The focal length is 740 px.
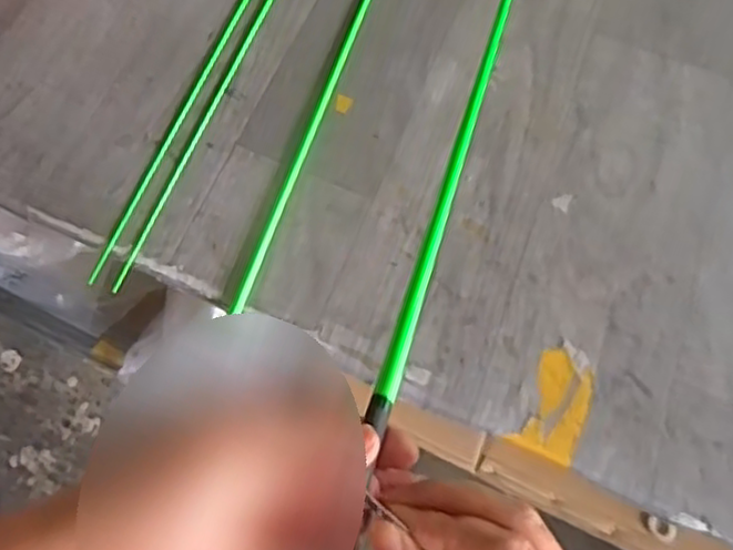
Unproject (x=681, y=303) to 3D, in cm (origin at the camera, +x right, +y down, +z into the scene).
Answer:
(23.4, 1.6, 63.6)

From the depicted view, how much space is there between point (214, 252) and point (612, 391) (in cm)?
31.1

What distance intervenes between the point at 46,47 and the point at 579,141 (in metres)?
0.482

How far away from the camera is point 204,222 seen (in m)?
0.584

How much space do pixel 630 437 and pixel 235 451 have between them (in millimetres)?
394

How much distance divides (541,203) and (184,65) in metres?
0.328

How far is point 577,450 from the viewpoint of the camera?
58.0 centimetres

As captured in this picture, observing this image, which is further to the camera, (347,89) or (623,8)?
(623,8)

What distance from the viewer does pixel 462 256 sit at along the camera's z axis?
0.627 meters

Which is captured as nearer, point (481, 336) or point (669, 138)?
point (481, 336)

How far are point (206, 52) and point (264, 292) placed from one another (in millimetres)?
237

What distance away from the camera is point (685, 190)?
2.235ft

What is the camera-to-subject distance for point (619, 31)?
29.00 inches

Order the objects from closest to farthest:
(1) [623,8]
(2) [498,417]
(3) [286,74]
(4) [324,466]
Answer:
1. (4) [324,466]
2. (2) [498,417]
3. (3) [286,74]
4. (1) [623,8]

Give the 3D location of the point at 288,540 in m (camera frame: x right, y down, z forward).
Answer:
(-0.030, 0.094, 0.277)

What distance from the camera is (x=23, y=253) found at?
1168 millimetres

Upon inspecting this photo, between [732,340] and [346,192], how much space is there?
1.004 feet

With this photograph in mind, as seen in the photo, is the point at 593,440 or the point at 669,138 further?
the point at 669,138

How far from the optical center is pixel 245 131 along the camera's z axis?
0.622 m

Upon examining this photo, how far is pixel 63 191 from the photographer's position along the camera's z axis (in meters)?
0.572

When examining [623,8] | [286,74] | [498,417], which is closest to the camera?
[498,417]

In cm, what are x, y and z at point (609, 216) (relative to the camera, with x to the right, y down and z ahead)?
(19.2, -5.2, 65.8)

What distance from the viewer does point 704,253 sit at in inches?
25.98
